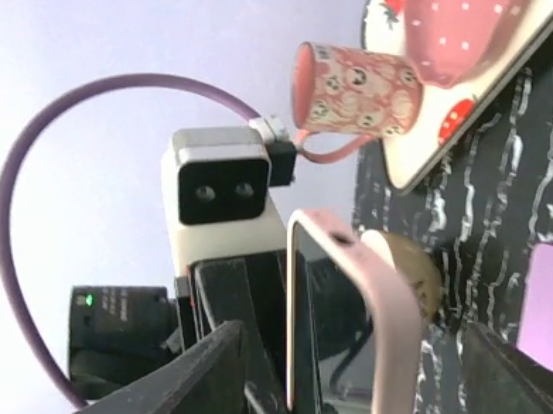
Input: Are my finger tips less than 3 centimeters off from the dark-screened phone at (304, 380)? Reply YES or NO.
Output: NO
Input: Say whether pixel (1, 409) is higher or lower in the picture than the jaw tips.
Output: In the picture, pixel (1, 409) appears lower than the jaw tips.
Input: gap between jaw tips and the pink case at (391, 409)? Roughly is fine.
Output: Around 2 centimeters, I'd say.
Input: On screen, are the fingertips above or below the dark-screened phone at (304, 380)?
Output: The fingertips appear above the dark-screened phone at (304, 380) in the frame.
